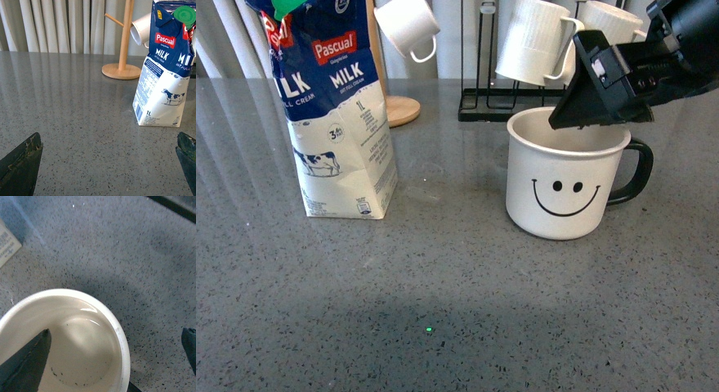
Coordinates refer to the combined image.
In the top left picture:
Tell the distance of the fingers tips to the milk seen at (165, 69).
around 184 mm

